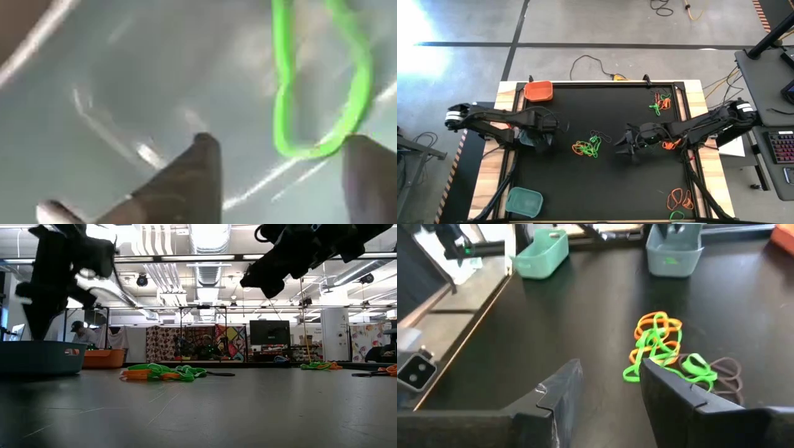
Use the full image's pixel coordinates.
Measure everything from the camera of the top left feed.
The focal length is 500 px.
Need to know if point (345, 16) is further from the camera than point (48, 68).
No
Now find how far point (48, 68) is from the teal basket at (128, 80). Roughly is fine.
1 inch
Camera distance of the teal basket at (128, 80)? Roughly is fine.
7 inches
